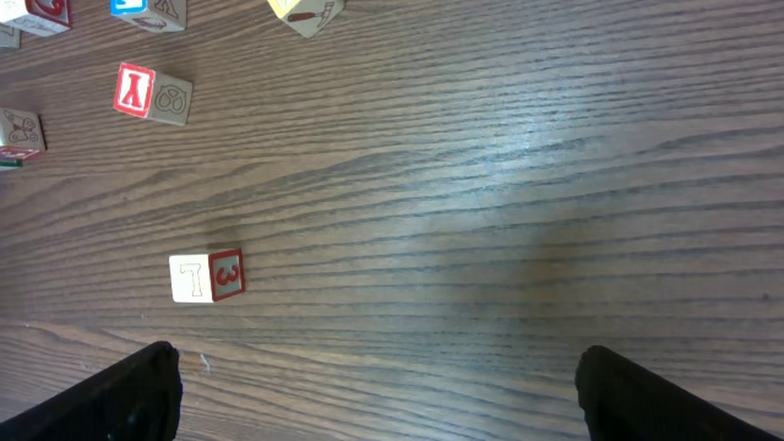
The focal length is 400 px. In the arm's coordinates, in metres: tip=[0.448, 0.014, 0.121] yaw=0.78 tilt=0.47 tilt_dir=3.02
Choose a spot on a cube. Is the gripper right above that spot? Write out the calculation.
Cube: at (208, 275)
Where the gripper would land: (460, 268)
Error right in the picture ≈ -0.143 m
Error up in the picture ≈ -0.008 m
Picture right, in the arm's axes = (cos(yaw), sin(yaw)) = (cos(0.78), sin(0.78)) = (0.711, 0.703)
Picture up, in the arm's axes = (-sin(yaw), cos(yaw)) = (-0.703, 0.711)
Move = error right · picture right + error up · picture up = -0.143 · (0.711, 0.703) + (-0.008) · (-0.703, 0.711) = (-0.096, -0.106) m
Target = tip + move = (0.448, 0.014) + (-0.096, -0.106) = (0.352, -0.092) m
Distance to move = √((-0.096)² + (-0.106)²) = 0.143 m
Lined up (within 0.02 m)? 0.143 ≥ 0.02, so no
